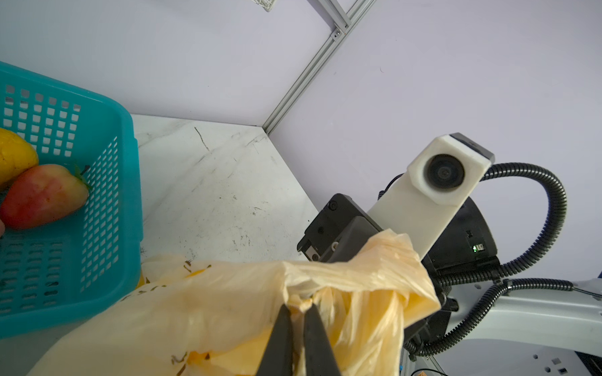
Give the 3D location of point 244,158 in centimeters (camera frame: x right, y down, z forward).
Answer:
(-15.6, -7.5, 61.7)

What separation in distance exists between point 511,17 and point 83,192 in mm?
847

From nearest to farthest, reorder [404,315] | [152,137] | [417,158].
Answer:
[404,315] → [417,158] → [152,137]

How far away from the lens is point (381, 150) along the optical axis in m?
0.676

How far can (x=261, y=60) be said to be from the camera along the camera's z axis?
0.585 metres

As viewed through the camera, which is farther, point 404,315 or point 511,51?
point 511,51

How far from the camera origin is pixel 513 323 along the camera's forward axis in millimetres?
229

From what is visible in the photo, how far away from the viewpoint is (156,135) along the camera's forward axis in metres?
0.460

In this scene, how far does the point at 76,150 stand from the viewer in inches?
12.22

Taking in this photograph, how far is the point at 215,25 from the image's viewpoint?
441 mm

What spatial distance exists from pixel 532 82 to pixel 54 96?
0.847 metres

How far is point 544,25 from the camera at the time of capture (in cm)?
47.7

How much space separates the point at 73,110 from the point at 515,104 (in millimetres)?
819

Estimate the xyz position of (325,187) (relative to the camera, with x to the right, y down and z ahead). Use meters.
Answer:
(0.084, -0.003, 0.783)

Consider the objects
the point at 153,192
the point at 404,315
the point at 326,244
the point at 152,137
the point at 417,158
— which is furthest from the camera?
the point at 152,137

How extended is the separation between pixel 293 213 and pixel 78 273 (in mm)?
443

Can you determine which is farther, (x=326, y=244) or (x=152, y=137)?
(x=152, y=137)

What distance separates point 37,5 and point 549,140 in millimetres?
916

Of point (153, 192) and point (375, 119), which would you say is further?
point (375, 119)

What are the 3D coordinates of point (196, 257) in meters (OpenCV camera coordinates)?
(-0.173, 0.108, 0.374)

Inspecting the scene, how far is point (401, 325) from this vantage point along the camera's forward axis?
91 mm

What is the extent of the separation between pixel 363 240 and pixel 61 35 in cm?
47.4

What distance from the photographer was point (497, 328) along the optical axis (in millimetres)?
236
